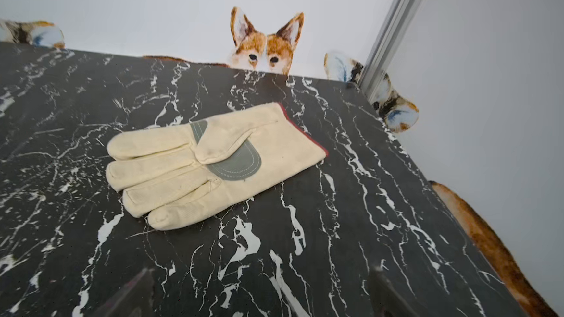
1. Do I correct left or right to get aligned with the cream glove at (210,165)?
left
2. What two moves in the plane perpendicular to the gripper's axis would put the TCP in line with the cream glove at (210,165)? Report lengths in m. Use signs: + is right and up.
-0.063, -0.033
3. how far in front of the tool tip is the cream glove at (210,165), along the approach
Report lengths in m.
0.158
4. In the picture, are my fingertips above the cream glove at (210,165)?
no
